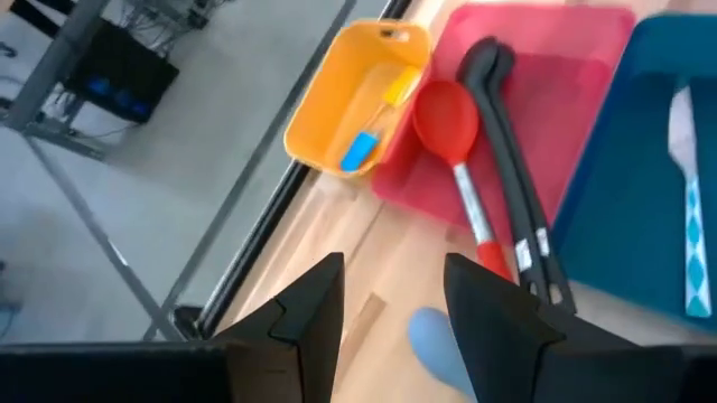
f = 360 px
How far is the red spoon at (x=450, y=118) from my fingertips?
approximately 34.0 cm

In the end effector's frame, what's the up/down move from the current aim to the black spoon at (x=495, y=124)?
0.5 cm up

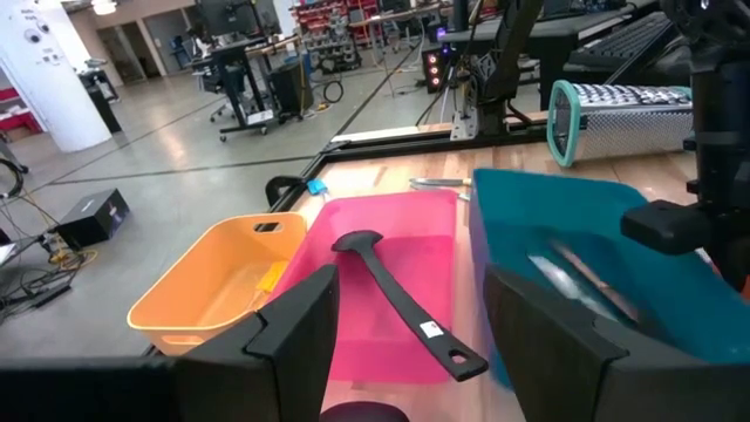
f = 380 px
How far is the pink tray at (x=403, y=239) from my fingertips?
approximately 41.4 cm

